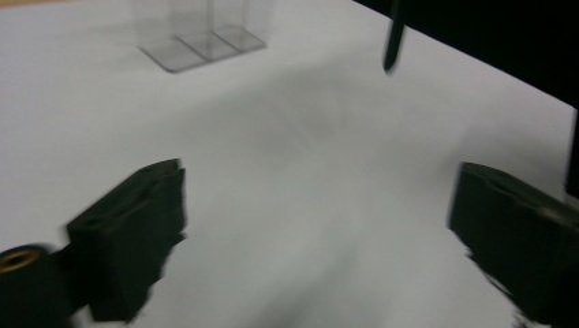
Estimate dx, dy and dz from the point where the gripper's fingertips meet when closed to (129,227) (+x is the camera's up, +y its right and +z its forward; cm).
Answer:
(-0.6, -4.3, -5.2)

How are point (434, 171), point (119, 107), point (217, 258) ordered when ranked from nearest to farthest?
point (217, 258) → point (119, 107) → point (434, 171)

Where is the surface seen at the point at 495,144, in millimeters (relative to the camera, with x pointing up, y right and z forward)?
(20, 209, 299)

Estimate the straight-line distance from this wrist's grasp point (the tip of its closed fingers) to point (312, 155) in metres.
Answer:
0.121

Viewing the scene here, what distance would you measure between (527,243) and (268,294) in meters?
0.121

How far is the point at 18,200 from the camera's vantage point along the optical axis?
0.162 m

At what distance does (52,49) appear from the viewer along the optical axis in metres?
0.259

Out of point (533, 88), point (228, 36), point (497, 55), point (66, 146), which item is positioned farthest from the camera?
point (497, 55)

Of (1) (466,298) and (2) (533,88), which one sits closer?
(1) (466,298)

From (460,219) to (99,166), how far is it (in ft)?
0.654

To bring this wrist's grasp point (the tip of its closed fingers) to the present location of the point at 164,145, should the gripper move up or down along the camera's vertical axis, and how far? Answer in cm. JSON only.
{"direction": "up", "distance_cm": 2.1}

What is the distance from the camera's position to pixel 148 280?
0.224 ft

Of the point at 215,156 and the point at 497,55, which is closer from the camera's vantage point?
the point at 215,156

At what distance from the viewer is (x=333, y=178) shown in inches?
8.71

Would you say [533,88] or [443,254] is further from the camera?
[533,88]

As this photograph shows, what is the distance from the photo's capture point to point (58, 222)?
0.517 feet

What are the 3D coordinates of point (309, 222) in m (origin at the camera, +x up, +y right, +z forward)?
(-0.037, 0.013, 0.190)

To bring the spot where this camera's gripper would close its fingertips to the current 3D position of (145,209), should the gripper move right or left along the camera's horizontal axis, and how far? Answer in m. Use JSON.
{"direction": "left", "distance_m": 0.042}

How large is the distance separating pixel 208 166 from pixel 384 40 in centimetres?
34.3

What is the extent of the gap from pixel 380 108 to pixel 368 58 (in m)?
0.109

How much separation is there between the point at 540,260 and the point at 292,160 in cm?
17.1

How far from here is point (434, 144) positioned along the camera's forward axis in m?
0.278

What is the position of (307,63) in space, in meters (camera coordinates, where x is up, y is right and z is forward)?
(0.114, 0.021, 0.334)

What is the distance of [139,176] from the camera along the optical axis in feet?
0.249

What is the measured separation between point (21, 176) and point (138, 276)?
0.163m

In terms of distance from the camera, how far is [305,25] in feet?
1.334

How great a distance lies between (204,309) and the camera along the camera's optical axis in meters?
0.144
